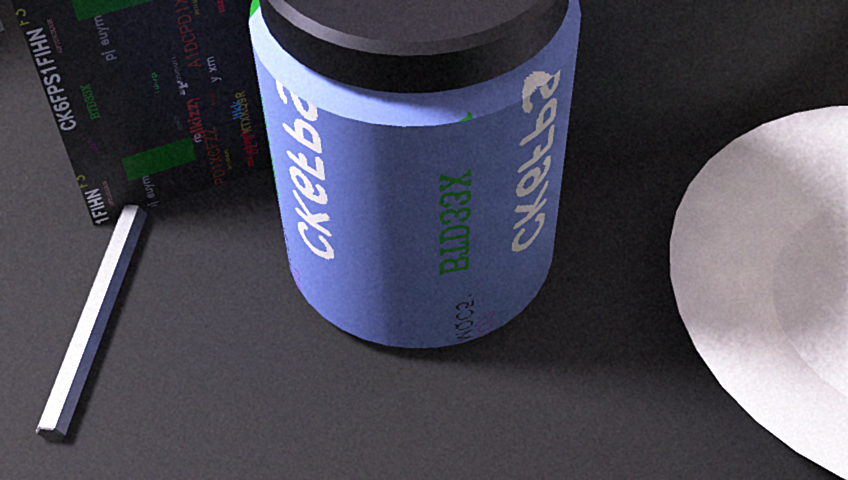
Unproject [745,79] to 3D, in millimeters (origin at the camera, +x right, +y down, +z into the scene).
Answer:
(104, -52, 364)

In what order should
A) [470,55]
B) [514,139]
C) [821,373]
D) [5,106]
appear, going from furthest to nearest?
1. [5,106]
2. [821,373]
3. [514,139]
4. [470,55]

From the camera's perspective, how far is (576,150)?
378mm

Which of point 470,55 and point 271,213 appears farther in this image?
point 271,213

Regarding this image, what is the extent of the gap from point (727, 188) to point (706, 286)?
0.040 meters

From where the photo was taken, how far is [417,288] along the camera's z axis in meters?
0.301

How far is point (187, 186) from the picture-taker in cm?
36.5

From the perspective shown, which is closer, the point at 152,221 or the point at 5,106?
the point at 152,221

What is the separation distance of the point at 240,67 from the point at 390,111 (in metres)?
0.100

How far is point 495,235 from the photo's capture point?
0.959 feet

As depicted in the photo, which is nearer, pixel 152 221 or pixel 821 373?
pixel 821 373

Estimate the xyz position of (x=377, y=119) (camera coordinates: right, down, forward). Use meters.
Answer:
(-0.010, -0.027, 0.255)

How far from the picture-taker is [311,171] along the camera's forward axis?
0.917ft

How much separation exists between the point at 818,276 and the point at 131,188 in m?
0.213

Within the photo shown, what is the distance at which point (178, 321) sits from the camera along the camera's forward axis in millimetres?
337

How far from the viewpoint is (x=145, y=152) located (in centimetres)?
34.7

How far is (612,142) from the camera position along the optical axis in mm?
374

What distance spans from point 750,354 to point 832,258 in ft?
0.174

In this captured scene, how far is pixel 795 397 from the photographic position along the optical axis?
30.4cm

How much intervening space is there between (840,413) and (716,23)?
11.9 cm

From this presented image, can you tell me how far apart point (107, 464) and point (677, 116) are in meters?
0.205

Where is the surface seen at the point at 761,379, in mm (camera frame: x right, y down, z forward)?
(91, 38, 306)

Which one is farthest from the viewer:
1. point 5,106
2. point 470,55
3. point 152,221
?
point 5,106
